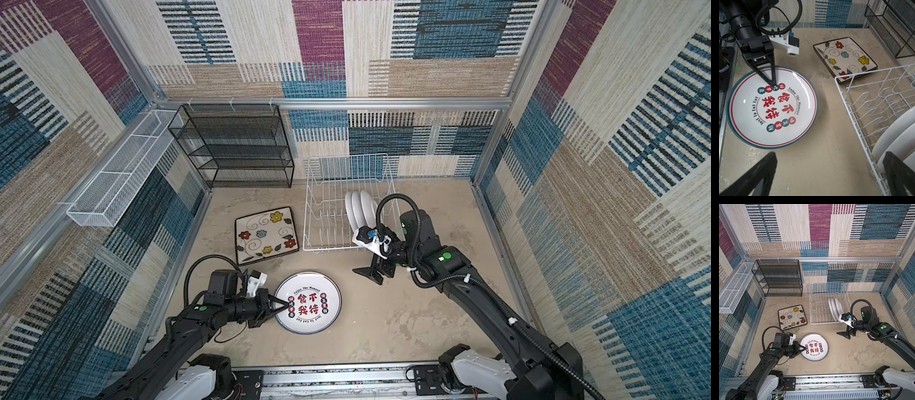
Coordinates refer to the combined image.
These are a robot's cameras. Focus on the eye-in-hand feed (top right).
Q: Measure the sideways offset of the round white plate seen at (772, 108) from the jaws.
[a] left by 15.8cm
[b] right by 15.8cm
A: [a] left by 15.8cm
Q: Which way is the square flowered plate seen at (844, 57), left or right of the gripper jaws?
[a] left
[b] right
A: [b] right
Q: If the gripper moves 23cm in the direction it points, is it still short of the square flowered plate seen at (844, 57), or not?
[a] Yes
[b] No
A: [a] Yes
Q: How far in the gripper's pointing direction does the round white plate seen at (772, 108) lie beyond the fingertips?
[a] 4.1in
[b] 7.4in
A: [b] 7.4in
